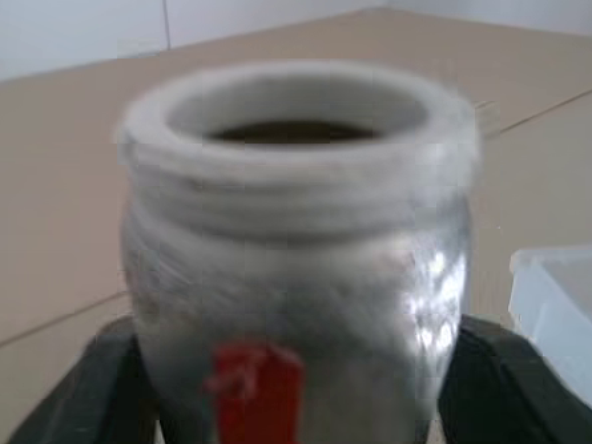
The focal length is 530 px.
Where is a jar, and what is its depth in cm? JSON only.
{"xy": [349, 275], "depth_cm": 5.6}
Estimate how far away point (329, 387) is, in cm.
6.2
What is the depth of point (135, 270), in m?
0.07
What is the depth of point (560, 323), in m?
0.13
